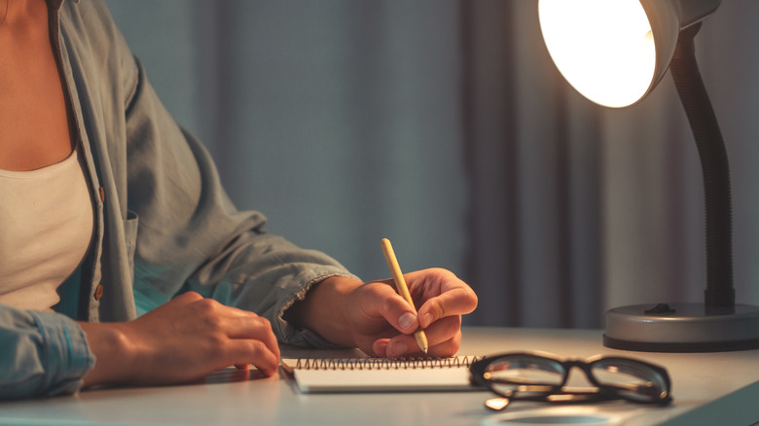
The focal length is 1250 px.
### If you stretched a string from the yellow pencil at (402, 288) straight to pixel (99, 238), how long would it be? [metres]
0.349

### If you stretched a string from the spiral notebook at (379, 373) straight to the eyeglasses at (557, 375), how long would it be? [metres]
0.162

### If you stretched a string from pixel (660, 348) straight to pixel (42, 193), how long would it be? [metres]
0.616

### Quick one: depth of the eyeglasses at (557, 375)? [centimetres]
88.2

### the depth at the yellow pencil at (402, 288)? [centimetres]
116.5

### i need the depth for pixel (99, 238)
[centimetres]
130.9

